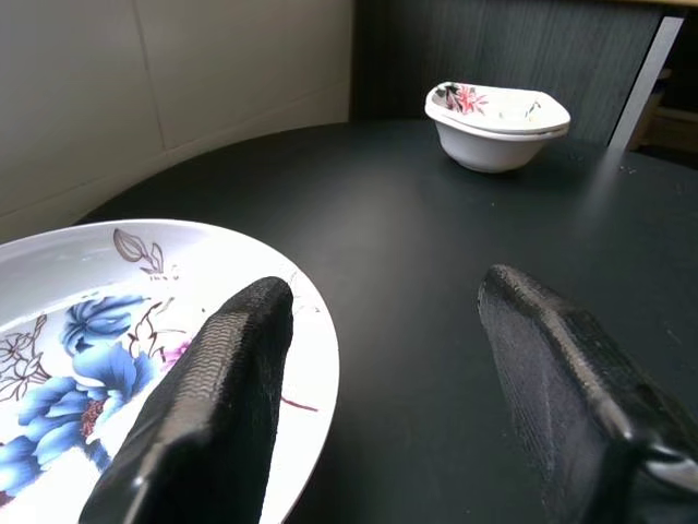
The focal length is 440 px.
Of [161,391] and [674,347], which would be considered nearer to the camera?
[161,391]

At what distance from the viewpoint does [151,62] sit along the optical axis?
1.232ft

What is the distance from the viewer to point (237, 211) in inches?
14.02

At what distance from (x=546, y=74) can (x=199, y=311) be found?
0.531 m

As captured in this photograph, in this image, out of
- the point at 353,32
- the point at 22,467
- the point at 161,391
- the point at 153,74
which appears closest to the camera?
the point at 161,391

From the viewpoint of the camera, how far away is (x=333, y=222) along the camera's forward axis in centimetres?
35.3

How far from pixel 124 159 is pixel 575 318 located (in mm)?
401

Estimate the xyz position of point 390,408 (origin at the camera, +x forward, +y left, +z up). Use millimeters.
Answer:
(210, -20, -72)

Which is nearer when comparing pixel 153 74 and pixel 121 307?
pixel 121 307

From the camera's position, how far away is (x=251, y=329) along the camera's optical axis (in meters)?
0.073

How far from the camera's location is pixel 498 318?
95mm

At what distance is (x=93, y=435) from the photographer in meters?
0.180

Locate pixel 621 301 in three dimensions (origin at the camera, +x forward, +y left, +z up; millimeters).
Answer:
(290, -180, -29)

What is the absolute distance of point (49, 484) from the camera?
0.164 meters

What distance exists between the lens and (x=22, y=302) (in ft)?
0.753

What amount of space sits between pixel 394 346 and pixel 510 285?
6.23 inches

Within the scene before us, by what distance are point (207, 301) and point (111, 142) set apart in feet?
0.711

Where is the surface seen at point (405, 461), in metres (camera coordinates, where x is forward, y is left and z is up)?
(0.189, -0.024, -0.088)

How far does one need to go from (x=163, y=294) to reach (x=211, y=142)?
0.272 metres

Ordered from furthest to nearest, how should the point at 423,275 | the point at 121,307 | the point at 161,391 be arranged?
the point at 423,275 > the point at 121,307 > the point at 161,391

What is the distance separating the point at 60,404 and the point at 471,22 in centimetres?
60.3

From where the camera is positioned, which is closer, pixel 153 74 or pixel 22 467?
pixel 22 467

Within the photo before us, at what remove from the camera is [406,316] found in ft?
0.864
